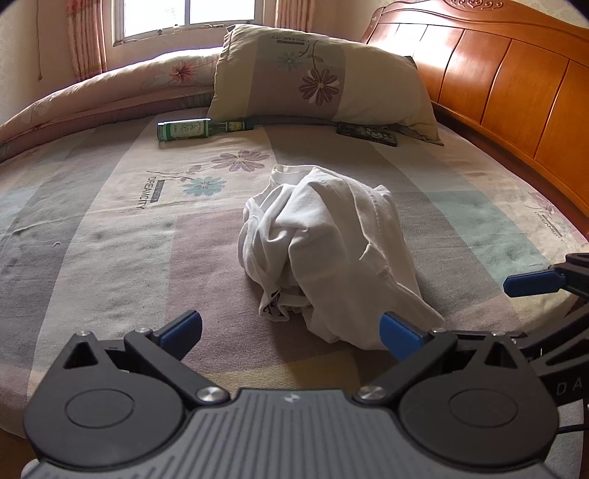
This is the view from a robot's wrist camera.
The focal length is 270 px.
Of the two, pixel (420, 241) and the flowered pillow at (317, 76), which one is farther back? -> Ranking pixel (420, 241) and the flowered pillow at (317, 76) by depth, the farther comes out as the flowered pillow at (317, 76).
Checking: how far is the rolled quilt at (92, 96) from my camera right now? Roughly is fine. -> The rolled quilt at (92, 96) is at a depth of 662 millimeters.
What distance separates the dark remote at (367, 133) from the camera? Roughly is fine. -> Looking through the camera, the dark remote at (367, 133) is about 654 millimeters away.
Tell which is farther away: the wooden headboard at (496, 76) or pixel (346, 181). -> Ranking the wooden headboard at (496, 76) and pixel (346, 181) by depth, the farther comes out as the wooden headboard at (496, 76).
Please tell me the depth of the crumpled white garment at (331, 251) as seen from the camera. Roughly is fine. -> The scene depth at the crumpled white garment at (331, 251) is 198 millimeters.
